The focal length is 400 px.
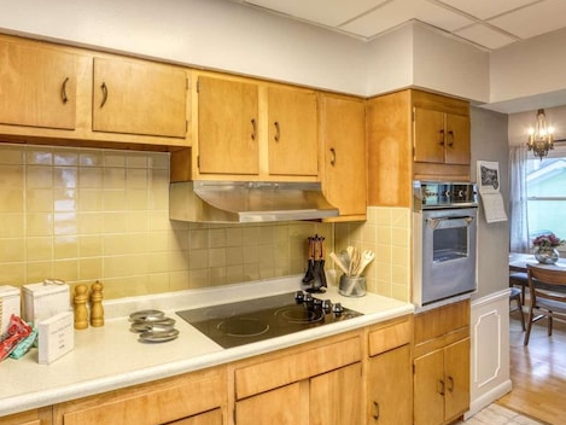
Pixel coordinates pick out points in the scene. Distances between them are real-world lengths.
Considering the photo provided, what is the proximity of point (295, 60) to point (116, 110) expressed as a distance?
101 cm

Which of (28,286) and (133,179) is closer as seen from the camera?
(28,286)

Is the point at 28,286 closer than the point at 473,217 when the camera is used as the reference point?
Yes

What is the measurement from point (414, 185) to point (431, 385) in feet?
4.01

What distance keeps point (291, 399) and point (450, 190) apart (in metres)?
1.55

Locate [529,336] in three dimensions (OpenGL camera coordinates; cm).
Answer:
(243, -123, -418)

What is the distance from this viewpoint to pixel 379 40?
7.98ft

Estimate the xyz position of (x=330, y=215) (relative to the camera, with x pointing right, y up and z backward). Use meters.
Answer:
(0.24, -0.02, -2.12)

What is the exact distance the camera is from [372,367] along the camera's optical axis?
7.05ft

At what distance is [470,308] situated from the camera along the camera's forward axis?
2777mm

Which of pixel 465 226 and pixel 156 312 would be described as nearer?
pixel 156 312

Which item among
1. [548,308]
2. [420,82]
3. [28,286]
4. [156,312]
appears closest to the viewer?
[28,286]

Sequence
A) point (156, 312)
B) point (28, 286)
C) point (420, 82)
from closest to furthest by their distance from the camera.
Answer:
point (28, 286) < point (156, 312) < point (420, 82)

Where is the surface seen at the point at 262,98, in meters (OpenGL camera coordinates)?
(-0.11, 0.60, -2.07)

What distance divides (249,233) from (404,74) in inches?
50.1

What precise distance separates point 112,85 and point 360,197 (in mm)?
1550

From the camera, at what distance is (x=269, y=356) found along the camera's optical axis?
1.74m

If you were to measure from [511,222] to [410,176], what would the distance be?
172 inches

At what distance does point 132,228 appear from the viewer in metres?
1.99

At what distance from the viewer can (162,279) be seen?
6.82 ft

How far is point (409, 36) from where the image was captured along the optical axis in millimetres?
2268

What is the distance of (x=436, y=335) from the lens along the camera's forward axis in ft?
8.29

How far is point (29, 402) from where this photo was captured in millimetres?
1177
